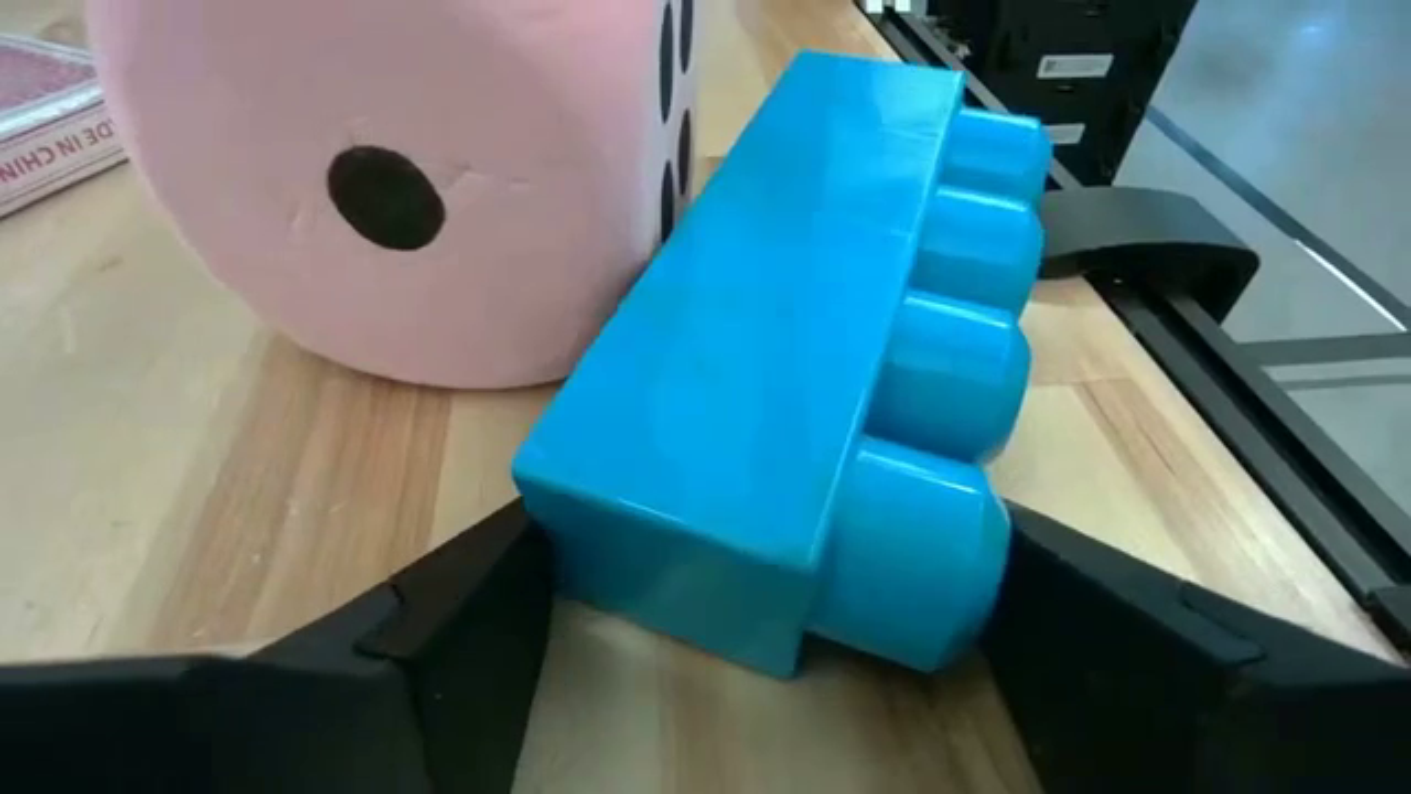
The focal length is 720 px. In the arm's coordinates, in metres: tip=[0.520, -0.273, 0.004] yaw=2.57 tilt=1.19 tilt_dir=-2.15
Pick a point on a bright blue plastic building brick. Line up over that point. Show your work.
Bright blue plastic building brick: pixel (783, 384)
Where the gripper would land: (776, 528)
Error right in the image ≈ -0.001 m
Error up in the image ≈ 0.001 m
Image right, in the arm's axes = (cos(yaw), sin(yaw)) = (cos(2.57), sin(2.57)) = (-0.841, 0.541)
Image up, in the arm's axes = (-sin(yaw), cos(yaw)) = (-0.541, -0.841)
Move = error right × image right + error up × image up = -0.001 × (-0.841, 0.541) + 0.001 × (-0.541, -0.841) = (0.000, -0.001) m
Target = tip + move = (0.520, -0.273) + (0.000, -0.001) = (0.520, -0.274) m
Distance to move = √(0.000² + (-0.001)²) = 0.001 m
Lined up already (within 0.02 m)? 0.001 < 0.02, so yes
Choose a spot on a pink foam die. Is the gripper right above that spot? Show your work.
Pink foam die: pixel (408, 186)
Where the gripper would land: (776, 528)
Error right in the image ≈ -0.053 m
Error up in the image ≈ 0.024 m
Image right, in the arm's axes = (cos(yaw), sin(yaw)) = (cos(2.57), sin(2.57)) = (-0.841, 0.541)
Image up, in the arm's axes = (-sin(yaw), cos(yaw)) = (-0.541, -0.841)
Move = error right × image right + error up × image up = -0.053 × (-0.841, 0.541) + 0.024 × (-0.541, -0.841) = (0.032, -0.049) m
Target = tip + move = (0.520, -0.273) + (0.032, -0.049) = (0.552, -0.322) m
Distance to move = √(0.032² + (-0.049)²) = 0.059 m
Lined up (within 0.02 m)? 0.059 ≥ 0.02, so no
